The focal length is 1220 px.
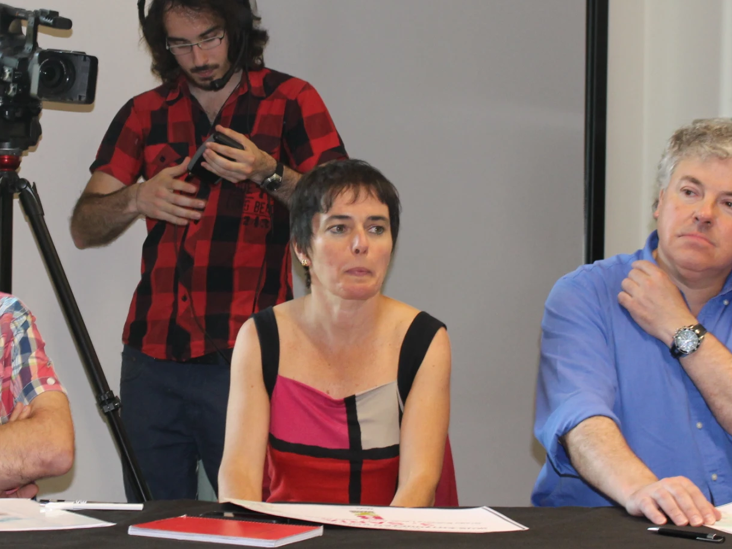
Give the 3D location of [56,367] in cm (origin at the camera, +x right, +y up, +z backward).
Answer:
(-77, -23, -299)

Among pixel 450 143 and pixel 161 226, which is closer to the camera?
pixel 161 226

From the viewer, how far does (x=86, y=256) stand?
303cm

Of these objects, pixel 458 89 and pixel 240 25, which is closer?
pixel 240 25

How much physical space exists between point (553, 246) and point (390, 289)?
600 millimetres

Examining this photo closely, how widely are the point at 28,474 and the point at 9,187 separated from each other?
82 cm

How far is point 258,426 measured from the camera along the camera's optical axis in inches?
80.2

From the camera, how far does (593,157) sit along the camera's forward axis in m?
3.88

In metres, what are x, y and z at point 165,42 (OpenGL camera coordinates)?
(-0.44, 0.51, -2.66)

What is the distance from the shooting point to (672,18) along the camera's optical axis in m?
3.85

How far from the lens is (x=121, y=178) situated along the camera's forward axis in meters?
2.77

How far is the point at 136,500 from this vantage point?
264cm

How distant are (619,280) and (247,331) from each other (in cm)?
64

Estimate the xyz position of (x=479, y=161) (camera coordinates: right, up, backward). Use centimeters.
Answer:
(33, 33, -359)

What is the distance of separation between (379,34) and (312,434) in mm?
1617

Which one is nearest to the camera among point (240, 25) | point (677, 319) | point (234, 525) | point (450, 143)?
point (234, 525)

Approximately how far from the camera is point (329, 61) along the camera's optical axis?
3287 mm

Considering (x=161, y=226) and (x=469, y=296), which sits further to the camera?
(x=469, y=296)

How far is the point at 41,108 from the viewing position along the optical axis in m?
2.66

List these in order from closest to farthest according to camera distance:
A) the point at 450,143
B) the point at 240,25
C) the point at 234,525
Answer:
the point at 234,525 < the point at 240,25 < the point at 450,143

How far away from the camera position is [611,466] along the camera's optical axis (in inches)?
71.8

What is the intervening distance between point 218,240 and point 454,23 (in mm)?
1186

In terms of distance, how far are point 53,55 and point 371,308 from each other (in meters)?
0.86
